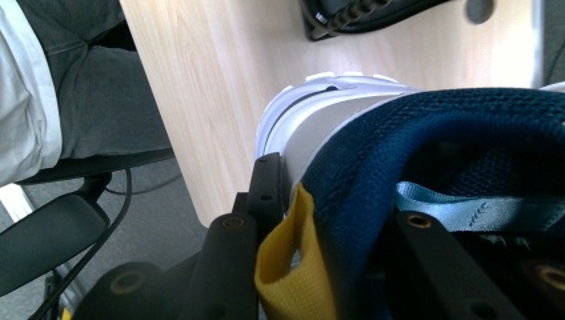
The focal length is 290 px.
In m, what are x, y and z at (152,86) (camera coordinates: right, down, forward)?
(-0.193, -0.110, 0.430)

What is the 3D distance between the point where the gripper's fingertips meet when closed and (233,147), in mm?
366

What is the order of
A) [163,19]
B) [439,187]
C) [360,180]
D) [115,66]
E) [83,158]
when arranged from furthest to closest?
[83,158], [115,66], [163,19], [439,187], [360,180]

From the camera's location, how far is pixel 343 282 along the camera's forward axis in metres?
0.070

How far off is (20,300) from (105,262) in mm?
387

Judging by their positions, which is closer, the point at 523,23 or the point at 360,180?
the point at 360,180

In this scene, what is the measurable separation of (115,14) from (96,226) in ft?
1.221

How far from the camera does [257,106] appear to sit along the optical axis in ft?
1.487

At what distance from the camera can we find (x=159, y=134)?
546mm

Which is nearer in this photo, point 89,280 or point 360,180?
point 360,180

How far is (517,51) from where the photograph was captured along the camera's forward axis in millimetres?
463

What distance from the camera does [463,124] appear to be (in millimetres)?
79

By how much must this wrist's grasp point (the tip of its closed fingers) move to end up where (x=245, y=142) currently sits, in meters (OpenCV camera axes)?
(-0.067, -0.035, 0.354)

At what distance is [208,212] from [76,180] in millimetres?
896

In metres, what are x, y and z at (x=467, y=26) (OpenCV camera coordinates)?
(0.286, -0.207, 0.444)

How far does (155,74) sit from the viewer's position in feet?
1.395

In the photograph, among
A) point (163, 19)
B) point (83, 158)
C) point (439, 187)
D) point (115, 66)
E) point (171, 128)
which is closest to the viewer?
point (439, 187)

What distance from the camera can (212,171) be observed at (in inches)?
18.72

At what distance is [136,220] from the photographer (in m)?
1.206

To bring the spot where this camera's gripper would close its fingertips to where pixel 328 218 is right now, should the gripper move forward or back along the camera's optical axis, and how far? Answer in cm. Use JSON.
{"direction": "back", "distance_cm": 3.8}

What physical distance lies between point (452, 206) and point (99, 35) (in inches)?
25.16

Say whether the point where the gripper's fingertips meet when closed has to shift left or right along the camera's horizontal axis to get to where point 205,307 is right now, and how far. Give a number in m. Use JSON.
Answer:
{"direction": "left", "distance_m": 0.022}

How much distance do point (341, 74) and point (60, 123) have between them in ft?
1.579

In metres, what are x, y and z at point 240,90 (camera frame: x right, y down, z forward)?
(-0.063, -0.106, 0.443)

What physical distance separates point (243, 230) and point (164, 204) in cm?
123.0

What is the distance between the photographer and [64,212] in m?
0.435
